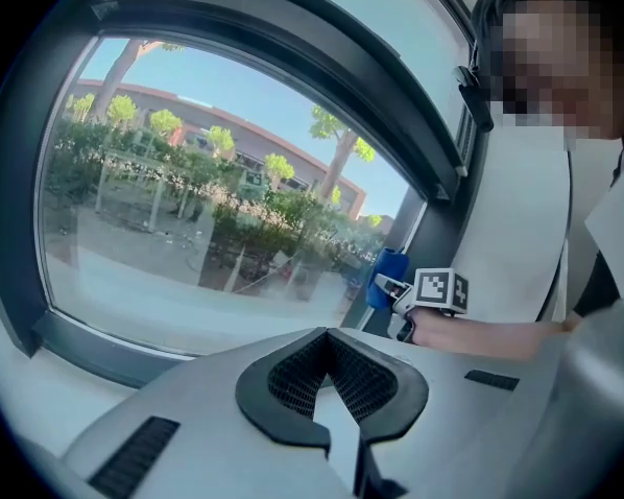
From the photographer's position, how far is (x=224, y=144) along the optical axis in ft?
0.707

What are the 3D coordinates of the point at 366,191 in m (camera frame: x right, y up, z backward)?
(0.127, 0.136, -0.343)

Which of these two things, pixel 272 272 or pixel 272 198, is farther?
pixel 272 272

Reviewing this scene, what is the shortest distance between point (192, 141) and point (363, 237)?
409 mm

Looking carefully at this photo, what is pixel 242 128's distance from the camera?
0.214 metres

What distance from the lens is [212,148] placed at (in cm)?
21.1

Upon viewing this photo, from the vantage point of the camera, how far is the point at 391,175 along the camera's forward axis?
1.122 feet

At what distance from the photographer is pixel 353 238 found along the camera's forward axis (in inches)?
15.04

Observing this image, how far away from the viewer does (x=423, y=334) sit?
20.8 centimetres

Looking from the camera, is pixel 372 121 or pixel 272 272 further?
pixel 272 272

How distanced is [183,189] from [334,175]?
28.1 cm

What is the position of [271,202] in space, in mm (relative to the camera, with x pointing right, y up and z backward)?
(-75, 89, -285)

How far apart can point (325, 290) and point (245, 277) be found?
205 millimetres

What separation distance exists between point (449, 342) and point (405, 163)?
13.99 inches

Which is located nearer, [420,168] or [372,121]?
[372,121]

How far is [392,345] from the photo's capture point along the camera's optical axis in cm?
7.6

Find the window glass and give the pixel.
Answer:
(184, 183)

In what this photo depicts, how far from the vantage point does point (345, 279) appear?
16.57 inches
